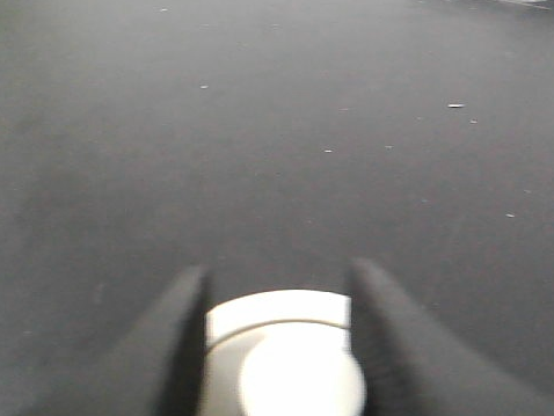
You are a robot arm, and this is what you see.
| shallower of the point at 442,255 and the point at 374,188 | The point at 442,255. |
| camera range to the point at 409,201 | 30.0 cm. |
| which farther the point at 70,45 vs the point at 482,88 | The point at 70,45. |
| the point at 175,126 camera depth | 36.4 cm. |
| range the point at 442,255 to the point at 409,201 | 4.1 cm. |
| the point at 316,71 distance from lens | 42.1 cm. |
